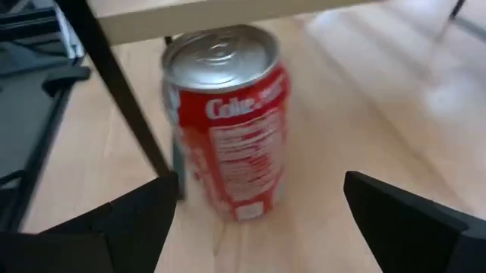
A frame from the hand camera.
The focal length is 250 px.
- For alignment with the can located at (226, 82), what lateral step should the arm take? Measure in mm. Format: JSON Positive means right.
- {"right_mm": -16}
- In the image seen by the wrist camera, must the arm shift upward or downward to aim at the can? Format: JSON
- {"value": "up"}
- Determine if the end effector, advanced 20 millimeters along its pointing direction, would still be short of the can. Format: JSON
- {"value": false}
